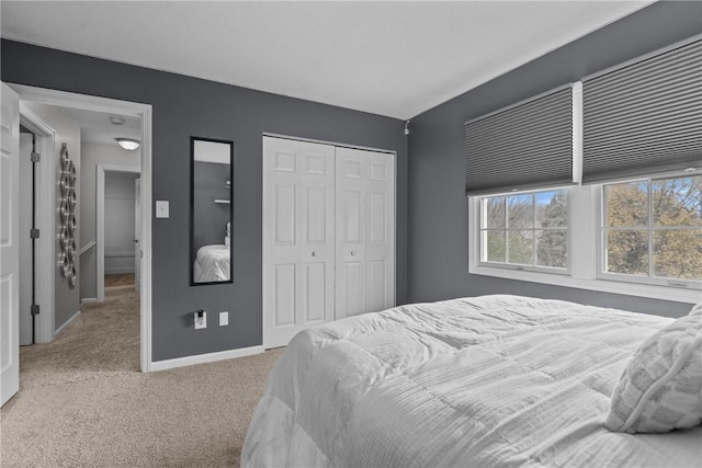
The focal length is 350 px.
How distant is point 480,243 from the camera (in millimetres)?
3271

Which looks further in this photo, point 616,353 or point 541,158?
point 541,158

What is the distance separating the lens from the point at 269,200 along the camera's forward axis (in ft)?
11.1

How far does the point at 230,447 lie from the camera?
1.82m

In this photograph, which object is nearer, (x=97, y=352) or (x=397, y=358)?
(x=397, y=358)

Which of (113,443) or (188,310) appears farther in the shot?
(188,310)

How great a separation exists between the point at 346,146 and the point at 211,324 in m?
2.21

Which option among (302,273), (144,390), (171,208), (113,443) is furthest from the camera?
(302,273)

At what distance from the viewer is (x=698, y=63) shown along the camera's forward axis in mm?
1841

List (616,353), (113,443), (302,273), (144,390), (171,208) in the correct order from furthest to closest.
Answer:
(302,273), (171,208), (144,390), (113,443), (616,353)

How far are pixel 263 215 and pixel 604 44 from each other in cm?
287

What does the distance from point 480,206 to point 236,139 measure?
2338 millimetres

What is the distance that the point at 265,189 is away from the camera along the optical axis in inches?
132

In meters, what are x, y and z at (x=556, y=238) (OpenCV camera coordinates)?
(1.57, 0.03, 2.69)

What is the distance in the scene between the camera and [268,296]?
133 inches

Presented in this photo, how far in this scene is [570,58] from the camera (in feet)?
8.08

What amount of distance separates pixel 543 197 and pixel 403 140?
5.94 ft

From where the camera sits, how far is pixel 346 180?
12.5 feet

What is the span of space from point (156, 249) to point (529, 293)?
300cm

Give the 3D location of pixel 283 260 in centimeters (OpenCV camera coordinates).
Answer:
(-66, 26, 345)

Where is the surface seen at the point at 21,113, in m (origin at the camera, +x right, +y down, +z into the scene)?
(-2.73, -1.00, 2.93)

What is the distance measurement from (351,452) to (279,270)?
2.66m

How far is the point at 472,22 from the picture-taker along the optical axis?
2273 millimetres
